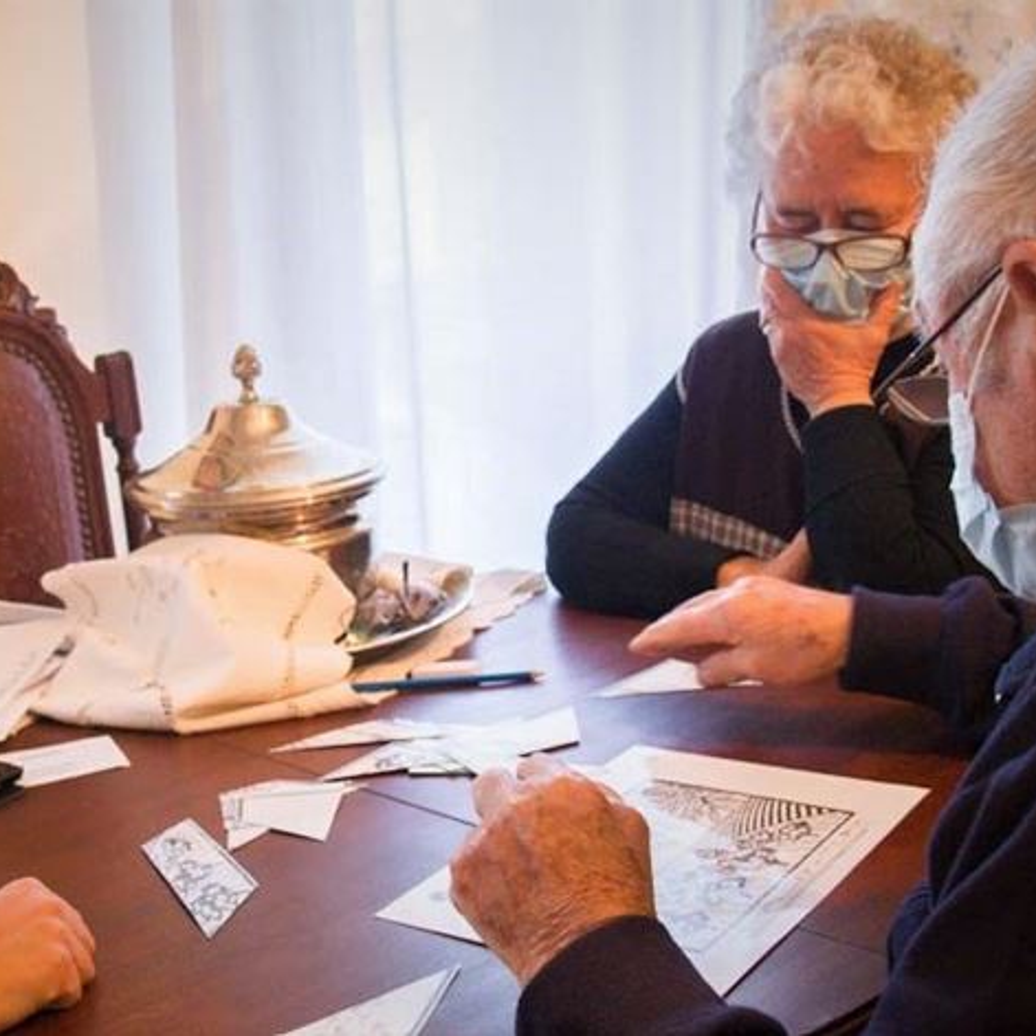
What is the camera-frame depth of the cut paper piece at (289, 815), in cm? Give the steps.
Opposite edges: (219, 805), (357, 791)
Physical size parallel to the image plane: about 11.3 cm
Size in pixels = sqrt((357 - 219)^2 + (805 - 791)^2) = 139 px
Focal length: about 1370 px
Distance = focal length * physical size / size in pixels = 1370 * 11.3 / 139 = 111.4 cm
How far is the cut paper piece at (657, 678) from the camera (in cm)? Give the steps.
Opposite edges: (597, 694), (704, 686)
Physical size parallel to the image plane: about 10.8 cm
Size in pixels = sqrt((704 - 597)^2 + (694 - 686)^2) = 107 px
Distance = focal length * physical size / size in pixels = 1370 * 10.8 / 107 = 138.3 cm
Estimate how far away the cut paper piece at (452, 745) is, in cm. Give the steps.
Opposite edges: (324, 777), (580, 731)
Physical size parallel to the image plane: about 23.1 cm
Size in pixels = sqrt((580 - 324)^2 + (777 - 731)^2) = 260 px
Distance = focal length * physical size / size in pixels = 1370 * 23.1 / 260 = 121.7 cm
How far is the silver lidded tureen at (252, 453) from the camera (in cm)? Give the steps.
Opposite edges: (183, 446), (361, 590)
Physical size parallel to the image plane: about 25.5 cm
Size in pixels = sqrt((361 - 183)^2 + (590 - 446)^2) = 229 px
Distance = focal length * physical size / size in pixels = 1370 * 25.5 / 229 = 152.6 cm
